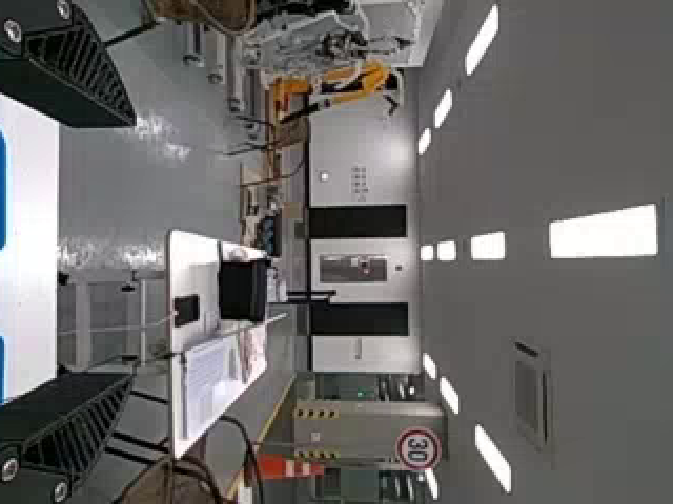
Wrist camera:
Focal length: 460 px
Query: I'd like to know which is nearer the camera: pixel (669, 26) or pixel (598, 112).
Result: pixel (669, 26)
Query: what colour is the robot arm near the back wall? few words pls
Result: Orange-yellow
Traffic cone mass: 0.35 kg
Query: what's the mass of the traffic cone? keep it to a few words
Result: 0.35 kg
Query: Of pixel (200, 93) and the white ceiling lights at (602, 229), which one is farther from the camera?
Result: pixel (200, 93)
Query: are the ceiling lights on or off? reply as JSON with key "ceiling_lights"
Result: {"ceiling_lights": "on"}
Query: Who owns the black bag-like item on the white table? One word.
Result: Unknown
Query: For the log: distance between the white ceiling lights at (602, 229) and pixel (669, 26)? (in centimetres)
Result: 114
